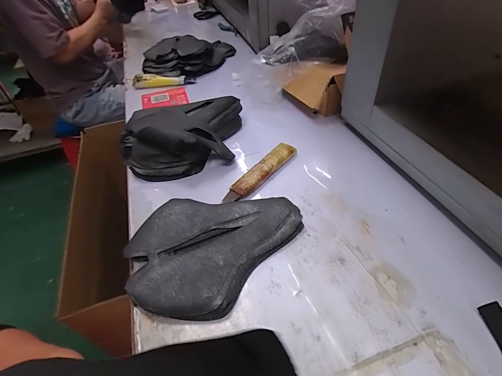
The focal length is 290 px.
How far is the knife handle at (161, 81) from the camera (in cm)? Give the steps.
Edge pixels: (132, 81), (184, 81)
Physical size ≈ 14.8 cm
Apparent size = 184 - 132 = 52 px
Depth = focal length * physical size / apparent size = 290 * 14.8 / 52 = 82.5 cm
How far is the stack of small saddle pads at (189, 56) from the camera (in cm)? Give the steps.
Edge pixels: (145, 51), (234, 55)
Physical size ≈ 28.3 cm
Apparent size = sqrt((234 - 145)^2 + (55 - 51)^2) = 89 px
Depth = focal length * physical size / apparent size = 290 * 28.3 / 89 = 92.2 cm
